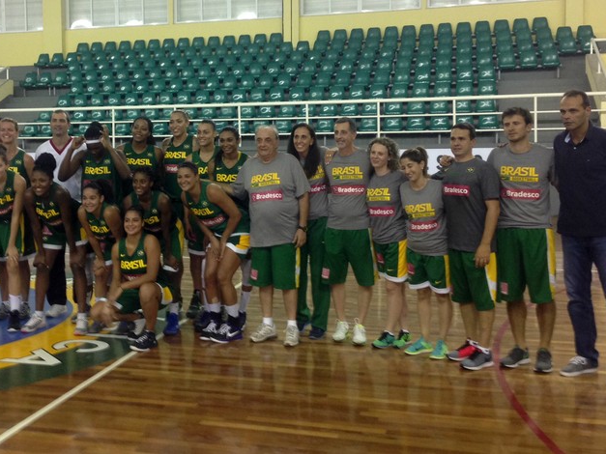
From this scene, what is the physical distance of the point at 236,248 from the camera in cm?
458

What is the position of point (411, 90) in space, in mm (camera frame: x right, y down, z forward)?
(2257, -2851, 12937)

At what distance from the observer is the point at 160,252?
4680 millimetres

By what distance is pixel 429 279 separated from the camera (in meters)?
4.13

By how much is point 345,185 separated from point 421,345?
1222 millimetres

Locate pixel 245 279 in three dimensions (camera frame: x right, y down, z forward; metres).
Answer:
(-0.45, 0.41, 4.86)

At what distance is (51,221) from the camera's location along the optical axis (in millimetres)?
4832

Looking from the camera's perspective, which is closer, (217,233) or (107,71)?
(217,233)

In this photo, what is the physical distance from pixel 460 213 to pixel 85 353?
8.83 ft

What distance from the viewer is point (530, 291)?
3.75 metres

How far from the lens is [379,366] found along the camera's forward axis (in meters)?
3.97

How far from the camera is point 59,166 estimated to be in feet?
16.6

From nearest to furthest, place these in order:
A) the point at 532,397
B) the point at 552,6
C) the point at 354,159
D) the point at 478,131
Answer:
the point at 532,397, the point at 354,159, the point at 478,131, the point at 552,6

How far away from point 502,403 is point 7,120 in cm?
423

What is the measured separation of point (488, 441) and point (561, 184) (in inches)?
62.7

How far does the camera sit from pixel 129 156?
201 inches

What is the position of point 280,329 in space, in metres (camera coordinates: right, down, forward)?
(-0.18, 0.81, 4.90)

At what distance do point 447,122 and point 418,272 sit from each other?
7.93 meters

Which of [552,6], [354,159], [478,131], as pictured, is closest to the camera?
[354,159]

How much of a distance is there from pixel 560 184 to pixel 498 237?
48 cm

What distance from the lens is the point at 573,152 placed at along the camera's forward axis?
356cm

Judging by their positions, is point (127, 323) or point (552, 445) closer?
point (552, 445)

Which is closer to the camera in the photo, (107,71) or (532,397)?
(532,397)
